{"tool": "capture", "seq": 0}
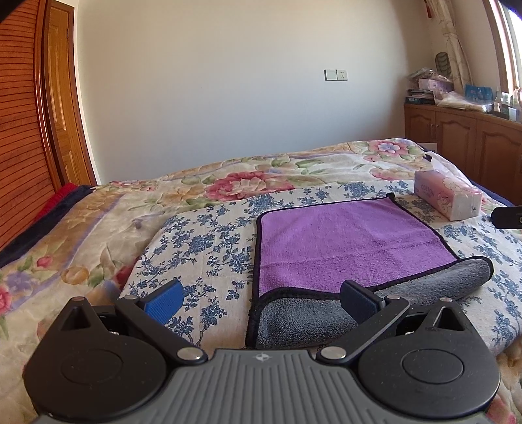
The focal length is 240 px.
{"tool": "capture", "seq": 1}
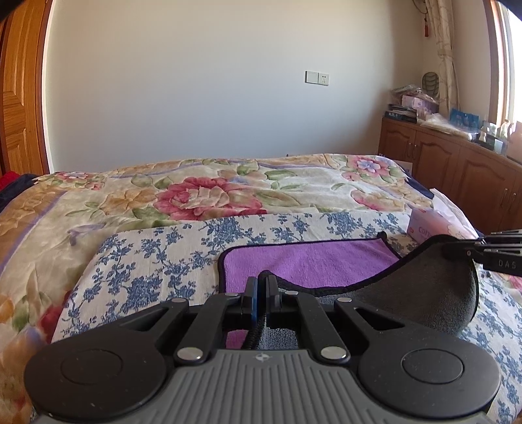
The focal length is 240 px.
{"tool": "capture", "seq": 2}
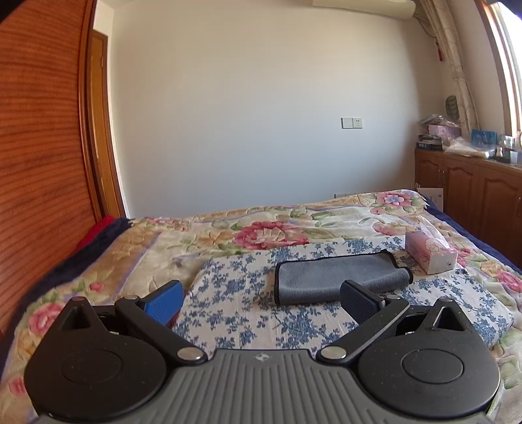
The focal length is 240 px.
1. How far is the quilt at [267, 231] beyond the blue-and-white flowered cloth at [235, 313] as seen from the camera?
45.6 centimetres.
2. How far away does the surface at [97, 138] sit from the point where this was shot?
143.9 centimetres.
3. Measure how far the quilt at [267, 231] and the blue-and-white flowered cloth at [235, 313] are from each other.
48.4 centimetres.
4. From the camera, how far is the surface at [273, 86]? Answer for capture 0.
144.4 centimetres.
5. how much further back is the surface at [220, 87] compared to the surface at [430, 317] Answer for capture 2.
148.9 centimetres.
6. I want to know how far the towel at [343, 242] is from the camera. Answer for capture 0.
34.1 centimetres.
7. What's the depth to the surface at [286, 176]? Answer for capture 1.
73.9 centimetres.
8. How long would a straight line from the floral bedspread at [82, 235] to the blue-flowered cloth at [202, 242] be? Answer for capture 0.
35.9 centimetres.
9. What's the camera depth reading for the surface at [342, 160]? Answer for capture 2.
174.1 centimetres.
